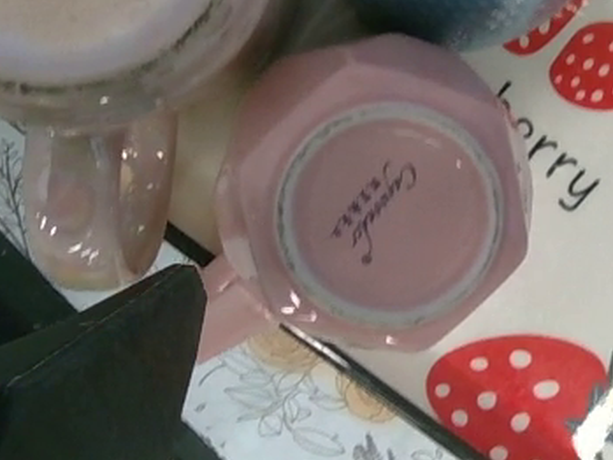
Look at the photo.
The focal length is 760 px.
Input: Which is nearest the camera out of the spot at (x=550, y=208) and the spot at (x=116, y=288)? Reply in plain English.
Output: The nearer one is the spot at (x=116, y=288).
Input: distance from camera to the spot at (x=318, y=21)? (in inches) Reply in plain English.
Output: It's about 9.7 in away.
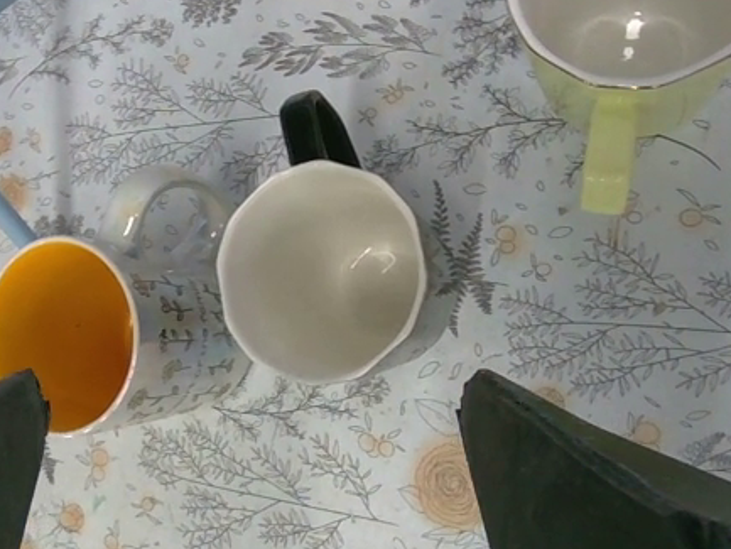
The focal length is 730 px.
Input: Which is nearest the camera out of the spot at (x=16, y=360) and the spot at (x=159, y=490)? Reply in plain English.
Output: The nearer one is the spot at (x=16, y=360).
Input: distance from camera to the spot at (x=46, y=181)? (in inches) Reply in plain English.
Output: It's about 17.7 in away.
